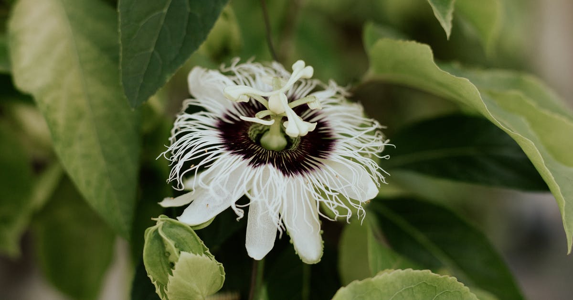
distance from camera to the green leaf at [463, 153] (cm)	27.4
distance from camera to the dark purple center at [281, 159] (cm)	21.6
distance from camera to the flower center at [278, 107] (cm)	21.3
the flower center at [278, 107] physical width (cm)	2.7
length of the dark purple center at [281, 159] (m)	0.032
